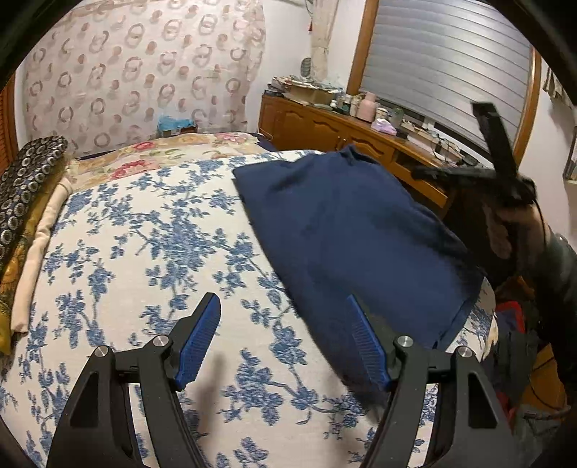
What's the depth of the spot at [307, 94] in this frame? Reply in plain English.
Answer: 1429 mm, roughly.
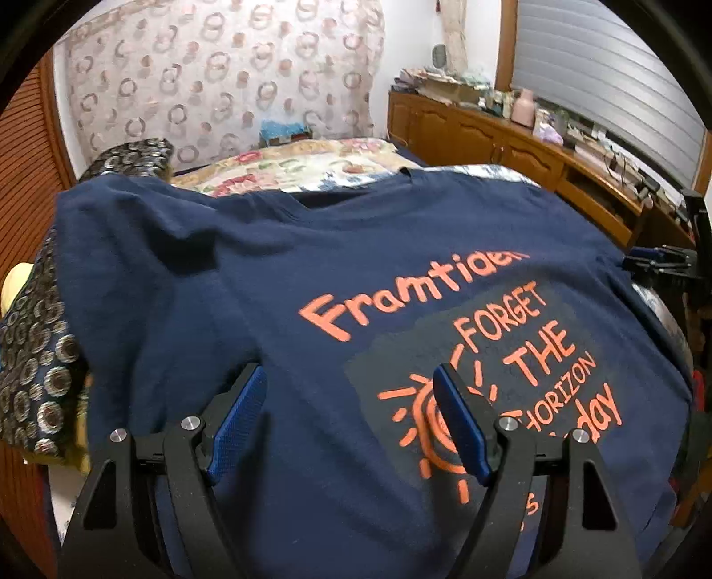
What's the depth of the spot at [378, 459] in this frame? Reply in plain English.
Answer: 111 mm, roughly.
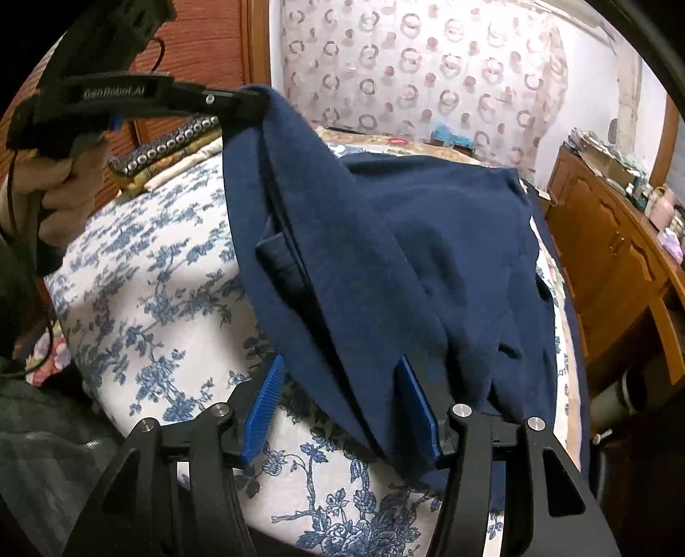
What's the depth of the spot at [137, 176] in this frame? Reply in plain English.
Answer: 319 mm, roughly.
